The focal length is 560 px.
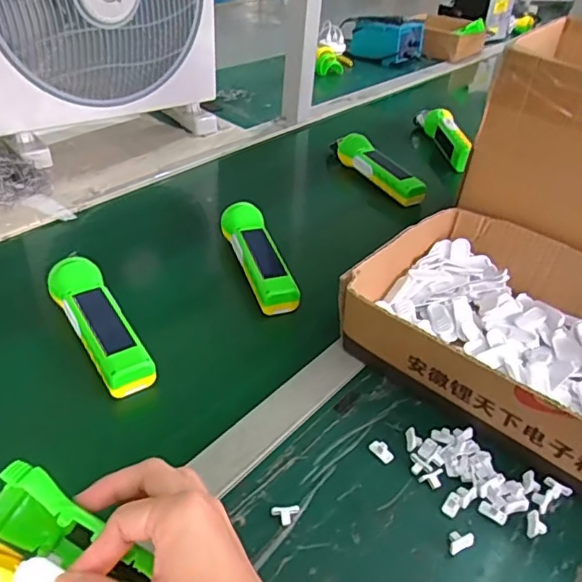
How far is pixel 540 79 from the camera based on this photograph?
0.526 metres

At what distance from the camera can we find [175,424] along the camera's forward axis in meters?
1.039

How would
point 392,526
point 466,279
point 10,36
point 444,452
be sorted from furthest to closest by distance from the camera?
1. point 10,36
2. point 466,279
3. point 444,452
4. point 392,526

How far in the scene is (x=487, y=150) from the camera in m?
0.617

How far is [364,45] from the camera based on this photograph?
140.1 centimetres

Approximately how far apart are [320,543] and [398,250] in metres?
0.303

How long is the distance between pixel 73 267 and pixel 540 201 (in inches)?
20.29

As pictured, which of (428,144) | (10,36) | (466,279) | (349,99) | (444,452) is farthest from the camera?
(349,99)

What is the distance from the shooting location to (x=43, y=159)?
80.7 cm

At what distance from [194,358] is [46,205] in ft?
1.466

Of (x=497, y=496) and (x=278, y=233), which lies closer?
(x=497, y=496)

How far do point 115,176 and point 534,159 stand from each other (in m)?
0.559

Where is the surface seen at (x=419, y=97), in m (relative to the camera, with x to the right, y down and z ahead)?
(0.325, -0.490, 1.428)

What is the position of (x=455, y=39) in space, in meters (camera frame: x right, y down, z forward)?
(0.425, -0.651, 1.455)

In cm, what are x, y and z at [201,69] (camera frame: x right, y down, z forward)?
(-14.8, -36.6, 93.1)

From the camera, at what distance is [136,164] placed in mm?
851

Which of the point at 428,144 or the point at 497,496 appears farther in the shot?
the point at 428,144

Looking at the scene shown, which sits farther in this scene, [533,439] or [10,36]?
[10,36]

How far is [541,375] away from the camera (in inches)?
21.07

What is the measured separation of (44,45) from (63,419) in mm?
577

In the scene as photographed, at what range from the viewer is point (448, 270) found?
24.69 inches

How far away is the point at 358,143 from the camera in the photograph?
0.893 m

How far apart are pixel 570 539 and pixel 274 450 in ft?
0.769
